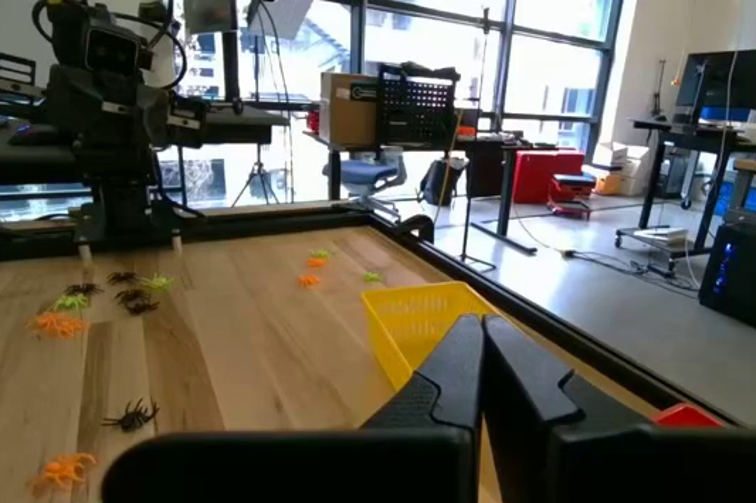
### to get to the black spider at column 138, row 417, which way does the gripper go and how far on each axis
Give it in mm. Use a full sentence.
Using the gripper's own axes, the move from the fingertips to the black spider at column 138, row 417 is 235 mm left, 174 mm down and 175 mm forward.

### Say the move that gets the fingers lined up with the small orange spider at column 61, row 469. Give it in mm. Use a full sentence.
For the TCP to aim directly at the small orange spider at column 61, row 469, the required in-plane correction is 252 mm left and 172 mm down.

### how much distance between gripper fingers and the yellow basket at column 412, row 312
Give it in mm. Use a full sentence.
Measured at the fingertips, my distance to the yellow basket is 353 mm.

